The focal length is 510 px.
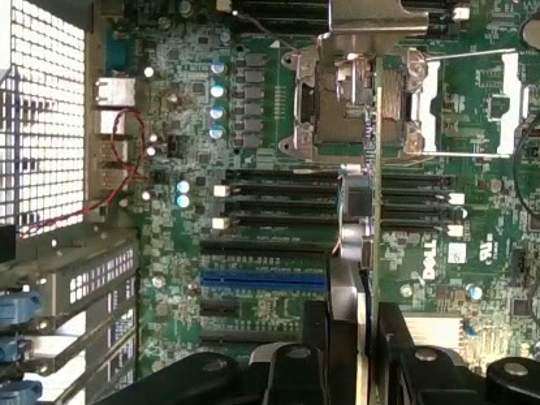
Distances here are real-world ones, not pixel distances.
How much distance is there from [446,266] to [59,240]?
0.765 feet

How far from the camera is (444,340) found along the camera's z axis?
1.075 feet

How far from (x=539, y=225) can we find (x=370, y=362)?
0.23 meters

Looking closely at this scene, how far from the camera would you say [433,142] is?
309 millimetres

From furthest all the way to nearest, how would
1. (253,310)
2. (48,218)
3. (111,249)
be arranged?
(253,310) > (111,249) > (48,218)

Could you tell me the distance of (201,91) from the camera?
33.3 centimetres

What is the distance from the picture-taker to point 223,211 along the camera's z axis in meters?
0.32

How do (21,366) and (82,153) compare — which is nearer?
(21,366)

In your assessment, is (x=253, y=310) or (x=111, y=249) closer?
(x=111, y=249)

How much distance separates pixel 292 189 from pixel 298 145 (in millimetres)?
29

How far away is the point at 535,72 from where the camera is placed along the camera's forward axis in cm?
31.1

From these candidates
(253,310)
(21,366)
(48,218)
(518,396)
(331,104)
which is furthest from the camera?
(253,310)

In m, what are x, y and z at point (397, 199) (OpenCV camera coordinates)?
(0.082, -0.002, 0.324)

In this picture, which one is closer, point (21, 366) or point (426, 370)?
point (426, 370)

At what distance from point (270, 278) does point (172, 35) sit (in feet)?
0.56

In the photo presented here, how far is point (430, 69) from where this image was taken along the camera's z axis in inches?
12.13

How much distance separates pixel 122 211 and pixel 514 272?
0.26m

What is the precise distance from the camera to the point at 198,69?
0.33 meters

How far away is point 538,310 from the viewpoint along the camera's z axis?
12.82 inches

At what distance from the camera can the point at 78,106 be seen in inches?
11.64

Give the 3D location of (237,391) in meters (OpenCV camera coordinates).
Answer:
(-0.006, 0.037, 0.104)

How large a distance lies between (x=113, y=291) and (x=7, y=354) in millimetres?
80

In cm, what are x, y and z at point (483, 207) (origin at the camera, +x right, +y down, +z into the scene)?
(13.8, 0.4, 32.3)
